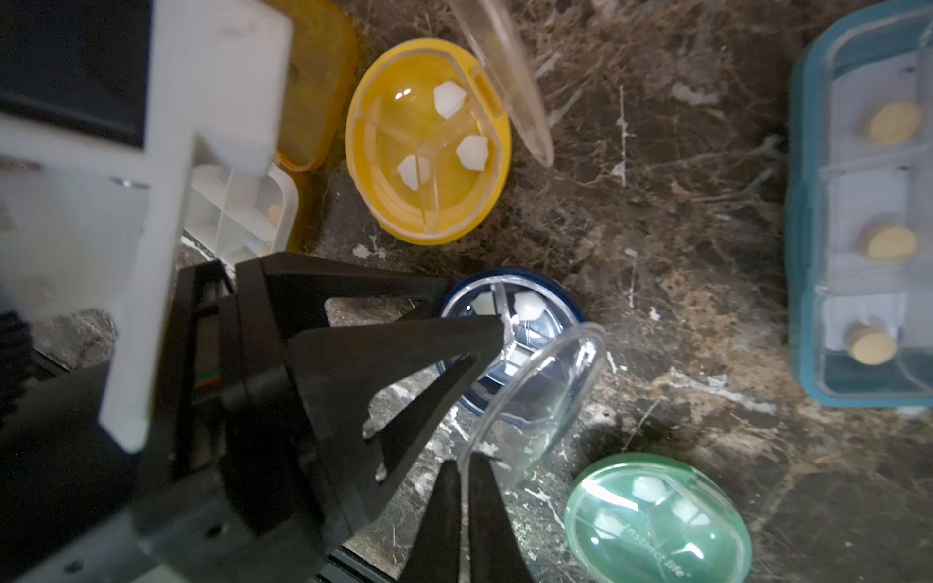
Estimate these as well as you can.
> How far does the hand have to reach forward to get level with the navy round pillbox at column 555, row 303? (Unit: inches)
2.3 inches more.
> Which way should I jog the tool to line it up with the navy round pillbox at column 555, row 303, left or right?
Hmm, right.
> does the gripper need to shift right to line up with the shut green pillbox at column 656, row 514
Yes.
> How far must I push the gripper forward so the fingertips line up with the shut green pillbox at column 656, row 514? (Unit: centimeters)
Around 3.3 centimeters to go.
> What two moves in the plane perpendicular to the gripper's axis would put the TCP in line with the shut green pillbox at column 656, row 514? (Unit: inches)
Move the gripper 3.6 inches right and 2.8 inches down.
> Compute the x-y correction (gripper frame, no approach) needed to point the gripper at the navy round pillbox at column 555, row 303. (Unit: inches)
The alignment correction needed for the navy round pillbox at column 555, row 303 in the gripper's own frame is 1.4 inches right and 0.9 inches up.
